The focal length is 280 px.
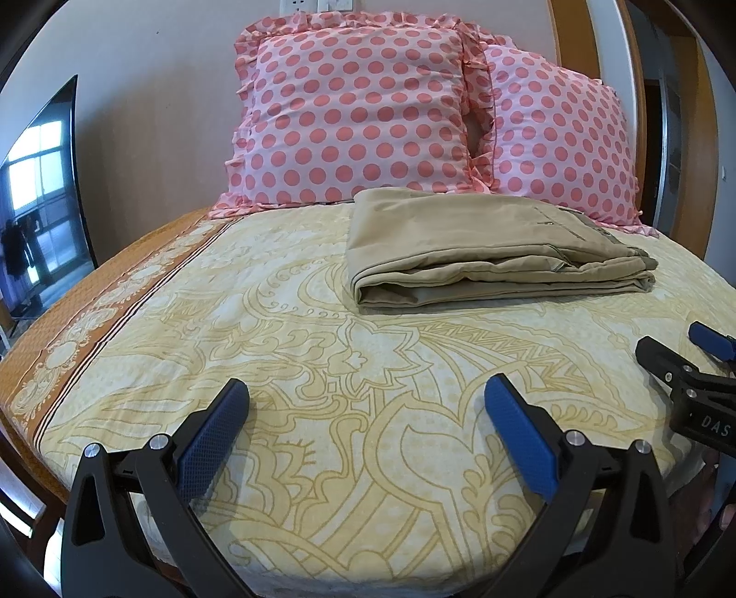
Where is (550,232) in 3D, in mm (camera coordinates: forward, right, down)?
(253, 198, -74)

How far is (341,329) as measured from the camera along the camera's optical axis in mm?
157

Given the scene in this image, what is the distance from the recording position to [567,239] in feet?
0.760

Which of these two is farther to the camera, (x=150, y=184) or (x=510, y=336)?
(x=150, y=184)

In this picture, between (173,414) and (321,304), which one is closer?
(173,414)

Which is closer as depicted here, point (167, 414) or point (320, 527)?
point (320, 527)

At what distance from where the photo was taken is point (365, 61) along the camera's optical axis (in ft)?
1.235

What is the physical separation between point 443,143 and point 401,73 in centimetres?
15.7

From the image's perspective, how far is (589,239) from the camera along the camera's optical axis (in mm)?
234

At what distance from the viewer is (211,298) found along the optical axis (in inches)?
7.54

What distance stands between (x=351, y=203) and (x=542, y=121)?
1.303 feet

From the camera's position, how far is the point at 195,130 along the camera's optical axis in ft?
1.620

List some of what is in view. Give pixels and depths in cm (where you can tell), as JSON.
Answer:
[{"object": "dark TV screen", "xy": [41, 197]}, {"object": "yellow patterned bedspread", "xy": [322, 367], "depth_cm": 13.1}, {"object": "tan pants", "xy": [482, 248], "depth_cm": 17.1}]

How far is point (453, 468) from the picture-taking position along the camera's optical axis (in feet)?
0.277

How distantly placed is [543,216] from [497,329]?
0.801 ft

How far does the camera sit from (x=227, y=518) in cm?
6.6

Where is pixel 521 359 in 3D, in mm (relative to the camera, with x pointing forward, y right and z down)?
(129, 80, 30)

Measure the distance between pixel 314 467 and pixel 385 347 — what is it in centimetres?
7.2
